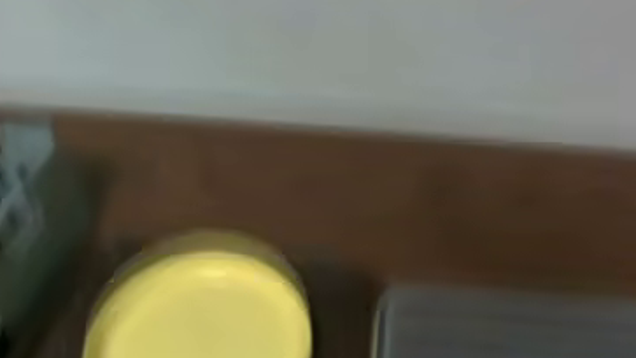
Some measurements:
Q1. What is the distance between the camera and the spot at x=142, y=241?
A1. about 0.540 m

Q2. What is the distance between the camera and the back wall at pixel x=282, y=6?
A2. about 0.569 m

Q3. What is the distance between the camera and the spot at x=367, y=336?
A3. about 0.457 m

Q4. What is the distance between the camera and the spot at x=265, y=229?
A4. about 0.546 m

Q5. What is the distance between the camera and the spot at x=144, y=106?
A5. about 0.691 m

